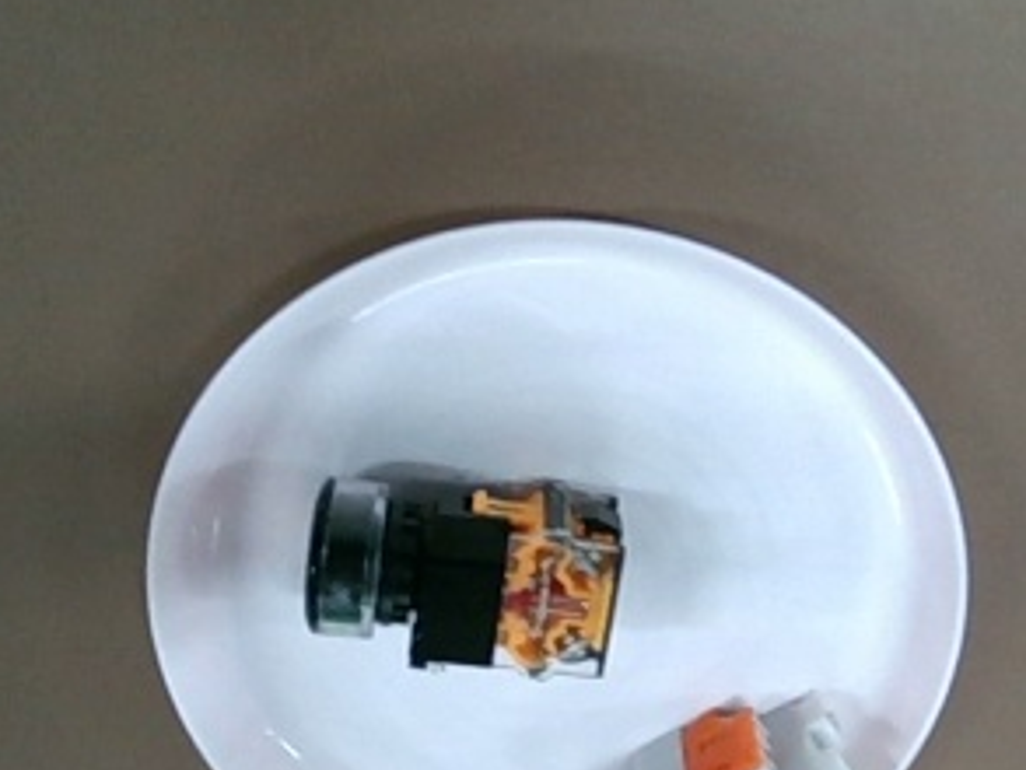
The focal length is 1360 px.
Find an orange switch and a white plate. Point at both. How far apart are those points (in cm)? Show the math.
Orange switch: pixel (463, 575), depth ≈ 28.9 cm
White plate: pixel (831, 477), depth ≈ 31.1 cm
Difference in the image plane ≈ 8.4 cm
Depth difference = 31.1 − 28.9 = 2.2 cm
Straight-line distance = √(difference in the image plane² + depth difference²) = √(8.4² + 2.2²) = 8.7 cm
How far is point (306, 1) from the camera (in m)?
0.263
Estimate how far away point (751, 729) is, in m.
0.327
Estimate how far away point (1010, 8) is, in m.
0.268
